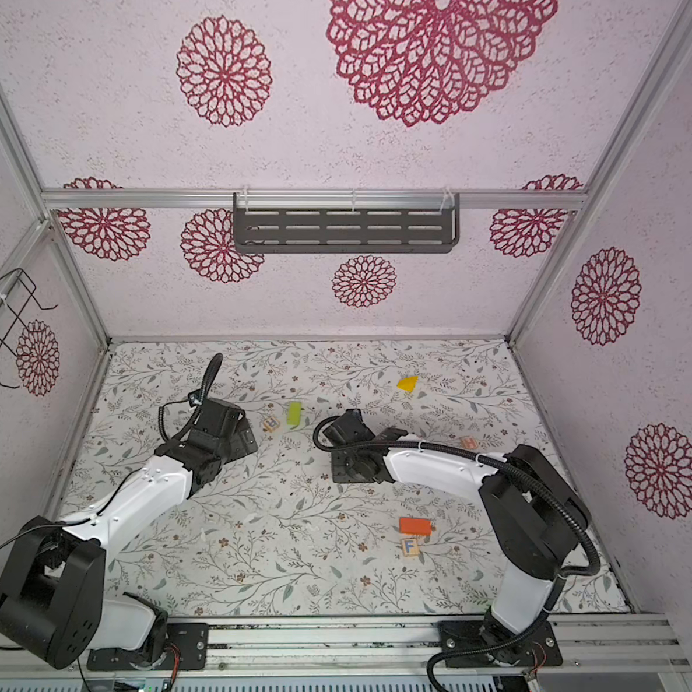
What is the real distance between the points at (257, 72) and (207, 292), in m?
0.523
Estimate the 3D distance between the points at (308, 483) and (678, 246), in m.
0.813
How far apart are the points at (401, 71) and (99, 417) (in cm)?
98.6
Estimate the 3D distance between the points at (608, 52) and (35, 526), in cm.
114.5
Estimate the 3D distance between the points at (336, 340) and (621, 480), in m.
0.730
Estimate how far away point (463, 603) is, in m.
0.806
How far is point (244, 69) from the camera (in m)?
0.777
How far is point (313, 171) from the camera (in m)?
0.921
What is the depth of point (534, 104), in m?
0.824
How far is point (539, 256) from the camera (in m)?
1.093
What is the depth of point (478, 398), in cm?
111.6
